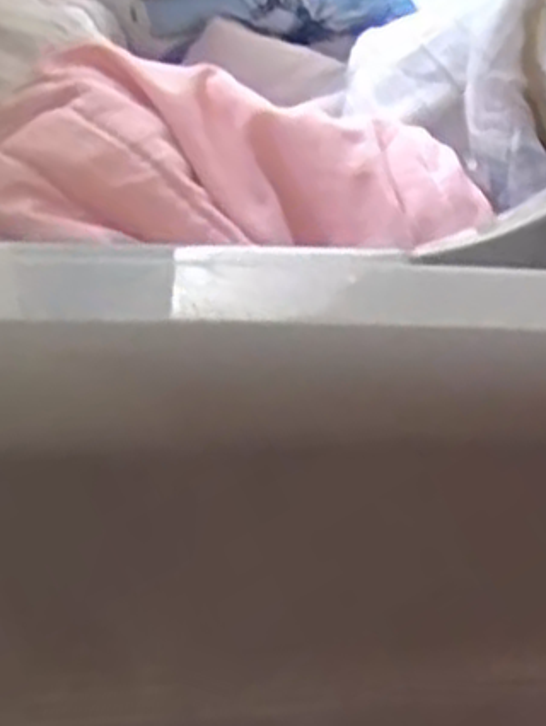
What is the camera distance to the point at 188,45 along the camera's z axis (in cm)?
47.4

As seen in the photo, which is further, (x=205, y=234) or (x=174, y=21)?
(x=174, y=21)

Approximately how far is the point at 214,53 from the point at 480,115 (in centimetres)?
14.3

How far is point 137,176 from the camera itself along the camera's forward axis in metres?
0.356

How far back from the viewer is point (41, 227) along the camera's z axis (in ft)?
1.152

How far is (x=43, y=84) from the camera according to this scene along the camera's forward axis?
0.382 metres

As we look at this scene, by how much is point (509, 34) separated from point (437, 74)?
6.2cm

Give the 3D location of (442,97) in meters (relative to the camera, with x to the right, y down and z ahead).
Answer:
(0.060, -0.095, 0.420)

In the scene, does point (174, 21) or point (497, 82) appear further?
point (174, 21)

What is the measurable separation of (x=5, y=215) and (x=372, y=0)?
0.600 ft

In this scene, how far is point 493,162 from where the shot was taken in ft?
1.224

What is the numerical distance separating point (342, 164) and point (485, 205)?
4.7 centimetres

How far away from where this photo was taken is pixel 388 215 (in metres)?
0.365

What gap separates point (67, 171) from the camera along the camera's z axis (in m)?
0.353

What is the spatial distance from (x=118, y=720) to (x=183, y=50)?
296 mm

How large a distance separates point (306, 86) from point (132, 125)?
114 mm

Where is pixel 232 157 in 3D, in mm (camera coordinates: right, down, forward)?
(-12, -64, 371)

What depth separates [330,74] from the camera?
45.9 centimetres

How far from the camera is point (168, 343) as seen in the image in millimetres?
204

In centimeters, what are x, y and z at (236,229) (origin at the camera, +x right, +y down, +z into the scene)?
(-1.1, -4.1, 36.7)
